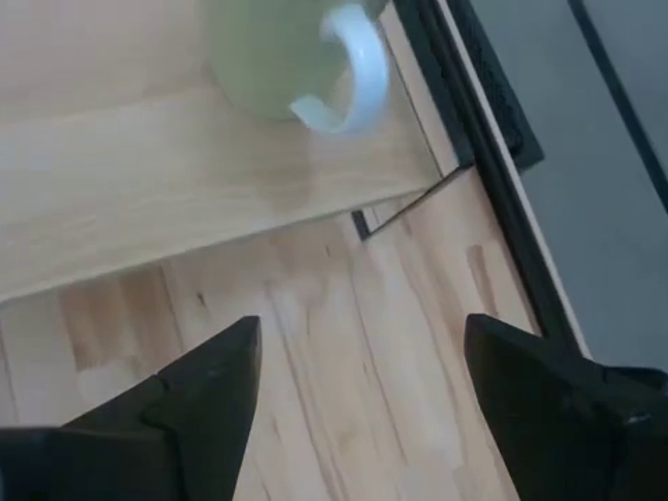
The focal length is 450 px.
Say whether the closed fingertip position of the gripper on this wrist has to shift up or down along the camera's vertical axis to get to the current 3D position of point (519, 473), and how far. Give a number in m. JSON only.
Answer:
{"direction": "down", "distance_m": 0.023}

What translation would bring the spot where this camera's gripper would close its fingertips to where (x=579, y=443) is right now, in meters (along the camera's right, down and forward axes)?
(0.030, 0.010, -0.041)

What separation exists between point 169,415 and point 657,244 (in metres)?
1.938

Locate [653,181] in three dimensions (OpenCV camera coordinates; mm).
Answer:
(1168, -252, 1680)

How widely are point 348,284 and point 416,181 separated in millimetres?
152

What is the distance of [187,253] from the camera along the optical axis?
0.239 meters

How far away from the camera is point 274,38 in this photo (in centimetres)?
19.6

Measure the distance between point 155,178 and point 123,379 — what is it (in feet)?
0.606

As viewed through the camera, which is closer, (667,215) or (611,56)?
(667,215)

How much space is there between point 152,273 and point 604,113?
72.66 inches

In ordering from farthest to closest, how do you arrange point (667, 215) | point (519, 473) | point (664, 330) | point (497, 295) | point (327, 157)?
point (667, 215), point (664, 330), point (497, 295), point (327, 157), point (519, 473)

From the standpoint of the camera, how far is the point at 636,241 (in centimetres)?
159.0

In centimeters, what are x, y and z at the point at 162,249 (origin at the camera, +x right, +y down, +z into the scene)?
(-8.9, 0.0, 23.1)

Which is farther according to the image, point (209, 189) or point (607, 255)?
point (607, 255)

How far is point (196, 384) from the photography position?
7.0cm

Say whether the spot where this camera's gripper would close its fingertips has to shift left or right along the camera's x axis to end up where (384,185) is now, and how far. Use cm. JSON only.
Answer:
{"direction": "right", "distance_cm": 2.3}

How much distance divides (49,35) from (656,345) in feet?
5.920

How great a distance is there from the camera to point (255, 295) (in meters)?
0.384

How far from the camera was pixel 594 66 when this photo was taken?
69.15 inches

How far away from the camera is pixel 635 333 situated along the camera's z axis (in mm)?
1495

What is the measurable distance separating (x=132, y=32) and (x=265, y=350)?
247mm

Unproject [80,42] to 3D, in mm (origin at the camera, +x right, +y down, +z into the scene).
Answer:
(-142, -116, 246)

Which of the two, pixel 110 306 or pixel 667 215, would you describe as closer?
pixel 110 306

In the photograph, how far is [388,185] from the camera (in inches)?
10.82

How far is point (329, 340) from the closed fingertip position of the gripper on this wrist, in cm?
28.8

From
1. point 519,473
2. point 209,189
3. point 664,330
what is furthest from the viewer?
point 664,330

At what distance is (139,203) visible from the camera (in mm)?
234
